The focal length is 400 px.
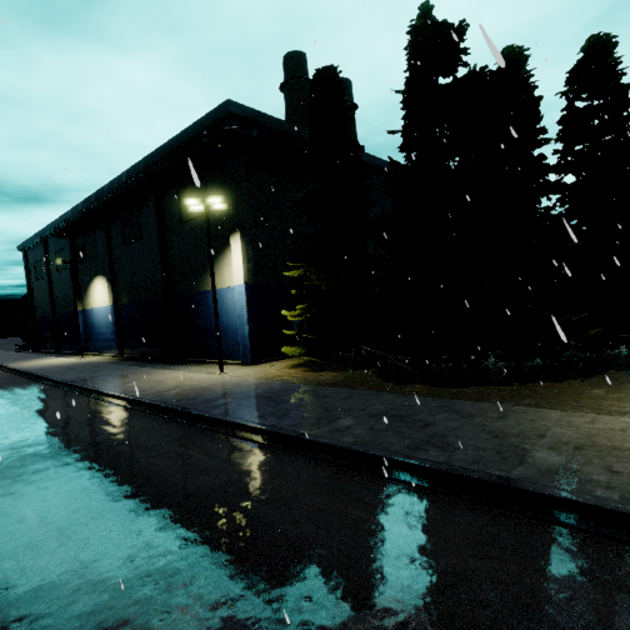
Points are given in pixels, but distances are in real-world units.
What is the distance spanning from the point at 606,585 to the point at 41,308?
6636cm

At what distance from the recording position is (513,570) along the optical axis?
5156 mm

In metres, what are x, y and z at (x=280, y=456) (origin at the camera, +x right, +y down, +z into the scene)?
(-0.87, 3.49, 9.51)

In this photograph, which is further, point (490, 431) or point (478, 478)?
point (490, 431)

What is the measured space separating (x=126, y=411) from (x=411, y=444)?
11453 mm

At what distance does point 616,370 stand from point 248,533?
16625 millimetres

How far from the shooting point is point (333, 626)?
4279 millimetres

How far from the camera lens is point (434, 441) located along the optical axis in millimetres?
9266

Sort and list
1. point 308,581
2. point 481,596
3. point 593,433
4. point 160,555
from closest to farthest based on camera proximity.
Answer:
point 481,596, point 308,581, point 160,555, point 593,433

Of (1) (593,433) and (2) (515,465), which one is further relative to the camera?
(1) (593,433)

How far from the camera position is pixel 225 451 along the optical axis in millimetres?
10054

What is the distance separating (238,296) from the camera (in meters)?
25.4

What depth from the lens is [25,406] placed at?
56.9 ft

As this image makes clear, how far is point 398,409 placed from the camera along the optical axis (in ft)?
40.1

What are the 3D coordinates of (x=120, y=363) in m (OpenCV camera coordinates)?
(-16.58, 4.16, 32.51)

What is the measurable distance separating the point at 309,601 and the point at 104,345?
142 feet

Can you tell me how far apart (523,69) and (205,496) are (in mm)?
19705

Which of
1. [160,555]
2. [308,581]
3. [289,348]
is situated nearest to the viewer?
[308,581]

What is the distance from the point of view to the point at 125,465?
9427mm

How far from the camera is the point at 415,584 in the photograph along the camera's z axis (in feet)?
16.2

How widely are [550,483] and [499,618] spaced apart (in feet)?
10.8

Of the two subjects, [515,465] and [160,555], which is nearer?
[160,555]

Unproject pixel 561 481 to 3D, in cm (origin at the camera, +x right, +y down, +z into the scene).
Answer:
(418, 288, 701)
